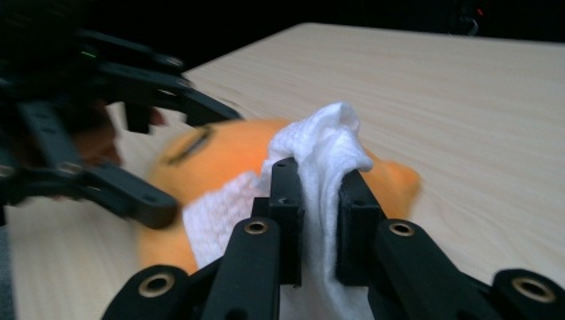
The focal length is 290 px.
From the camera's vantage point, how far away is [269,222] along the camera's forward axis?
0.070 metres

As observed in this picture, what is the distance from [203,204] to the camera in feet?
0.334

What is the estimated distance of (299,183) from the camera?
3.32 inches

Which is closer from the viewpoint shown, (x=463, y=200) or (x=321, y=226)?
(x=321, y=226)

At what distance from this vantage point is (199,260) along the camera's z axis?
0.096 meters

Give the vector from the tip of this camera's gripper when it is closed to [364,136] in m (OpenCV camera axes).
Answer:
(0.071, -0.029, 0.170)

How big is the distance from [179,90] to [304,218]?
0.401ft

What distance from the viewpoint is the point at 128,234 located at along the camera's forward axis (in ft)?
0.756

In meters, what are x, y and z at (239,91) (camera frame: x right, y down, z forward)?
(-0.062, -0.099, 0.418)

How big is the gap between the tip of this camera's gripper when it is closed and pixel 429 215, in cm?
13.1

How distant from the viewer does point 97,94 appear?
165 mm

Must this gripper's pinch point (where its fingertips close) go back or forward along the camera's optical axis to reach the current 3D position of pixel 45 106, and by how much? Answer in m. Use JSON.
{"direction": "forward", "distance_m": 0.028}

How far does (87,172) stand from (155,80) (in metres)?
0.069

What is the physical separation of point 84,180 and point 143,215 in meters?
0.038

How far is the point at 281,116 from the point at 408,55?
0.229 m

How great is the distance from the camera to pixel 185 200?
108 mm

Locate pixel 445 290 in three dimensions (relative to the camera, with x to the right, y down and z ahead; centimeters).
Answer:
(2.8, 2.2, 4.9)

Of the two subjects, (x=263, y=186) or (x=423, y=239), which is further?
(x=263, y=186)

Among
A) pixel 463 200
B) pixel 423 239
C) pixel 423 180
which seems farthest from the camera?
pixel 423 180

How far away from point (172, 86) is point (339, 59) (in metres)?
0.346

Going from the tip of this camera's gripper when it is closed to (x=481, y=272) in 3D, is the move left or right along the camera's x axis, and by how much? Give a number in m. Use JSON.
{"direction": "right", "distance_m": 0.104}

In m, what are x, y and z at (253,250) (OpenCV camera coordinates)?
(-0.006, 0.019, 0.061)

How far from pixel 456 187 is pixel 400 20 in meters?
1.571

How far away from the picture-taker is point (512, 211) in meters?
0.191

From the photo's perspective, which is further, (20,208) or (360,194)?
(20,208)

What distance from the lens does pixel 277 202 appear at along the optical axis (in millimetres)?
74

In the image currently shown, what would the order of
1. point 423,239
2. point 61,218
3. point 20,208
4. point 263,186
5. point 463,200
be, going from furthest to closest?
point 20,208 > point 61,218 > point 463,200 > point 263,186 > point 423,239
